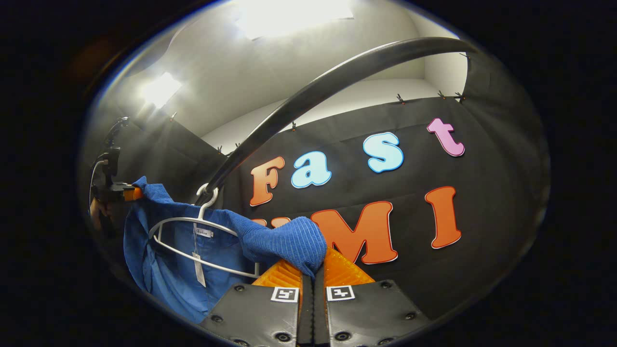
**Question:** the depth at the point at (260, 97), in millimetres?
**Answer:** 1851

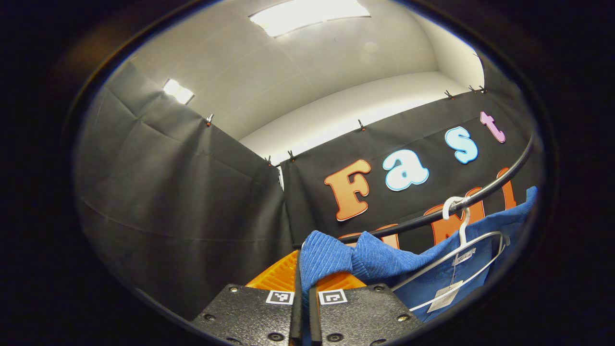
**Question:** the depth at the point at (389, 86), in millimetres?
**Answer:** 1402

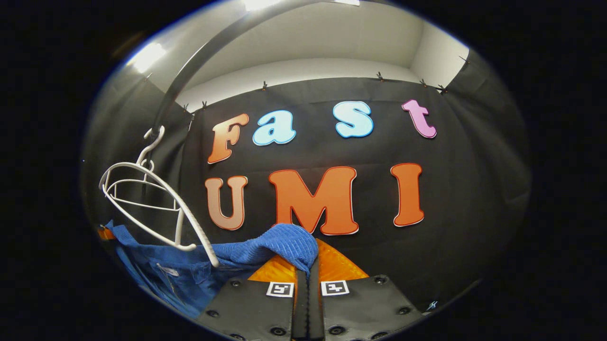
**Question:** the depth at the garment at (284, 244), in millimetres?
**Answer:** 106

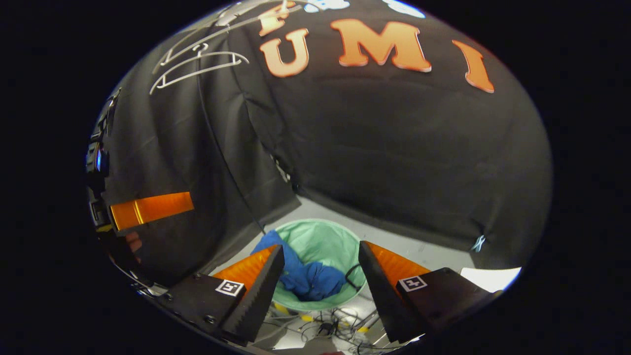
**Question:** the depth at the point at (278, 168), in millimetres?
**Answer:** 993

